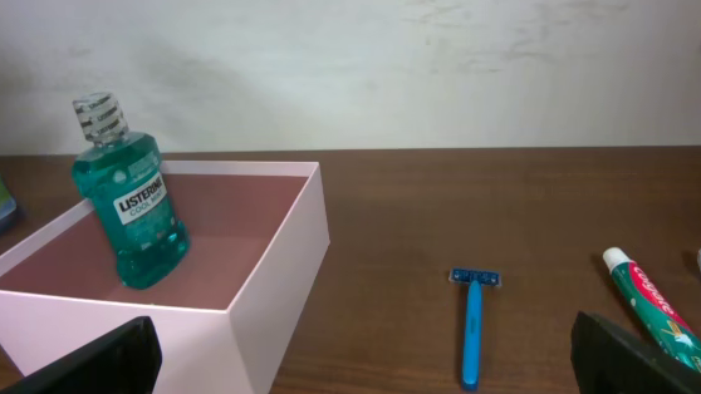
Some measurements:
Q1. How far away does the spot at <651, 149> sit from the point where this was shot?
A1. Roughly 21.7 inches.

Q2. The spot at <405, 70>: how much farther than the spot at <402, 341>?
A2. Roughly 10.1 inches.

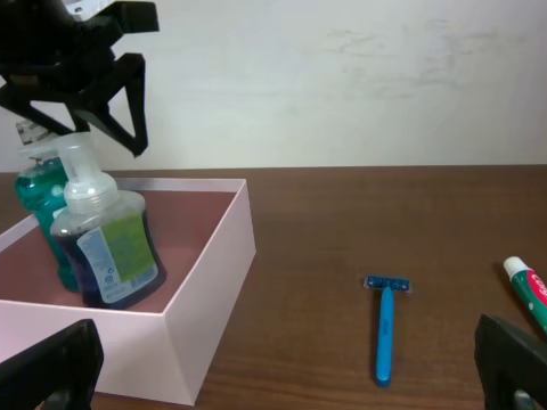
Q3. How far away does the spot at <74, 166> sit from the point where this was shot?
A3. Roughly 12.2 inches.

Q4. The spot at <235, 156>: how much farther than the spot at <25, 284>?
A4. Roughly 11.7 inches.

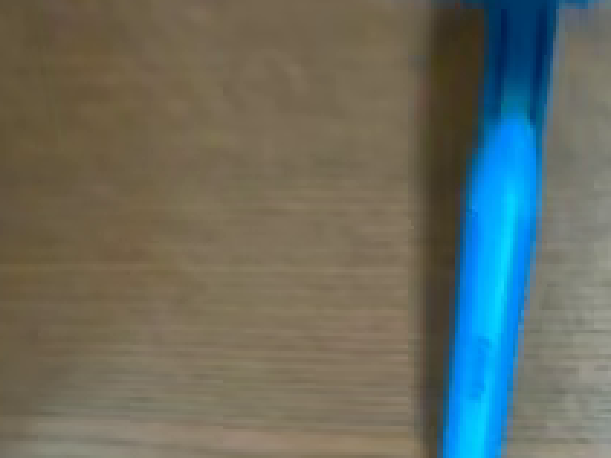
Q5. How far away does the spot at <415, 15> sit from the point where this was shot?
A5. Roughly 5.4 inches.

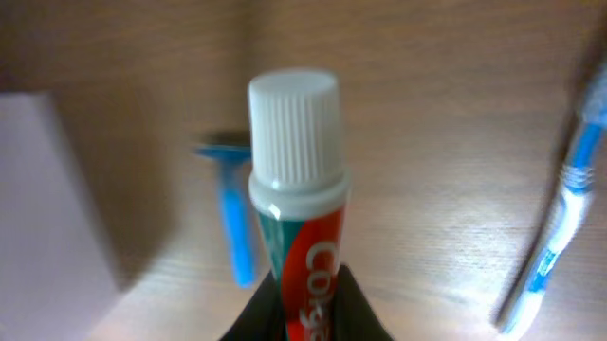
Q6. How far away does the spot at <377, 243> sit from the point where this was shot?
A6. Roughly 8.1 inches.

